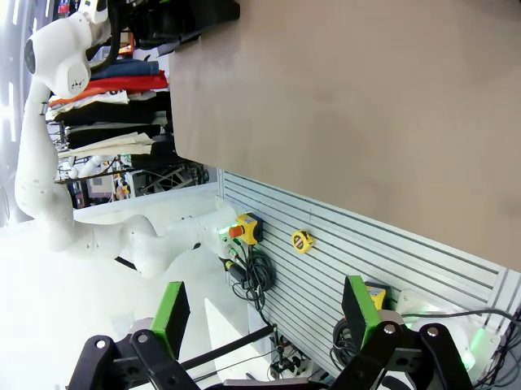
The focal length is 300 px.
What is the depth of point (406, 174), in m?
0.36
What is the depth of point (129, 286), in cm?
158.2
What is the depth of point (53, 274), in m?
1.31
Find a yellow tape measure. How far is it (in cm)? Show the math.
Pixel: (303, 241)
Opposite edges: (295, 232), (308, 250)
Span in pixels = √((308 − 295)² + (250 − 232)²) = 22 px
Physical span ≈ 5.7 cm
Depth = focal length × physical span / span in pixels = 300 × 5.7 / 22 = 77.7 cm
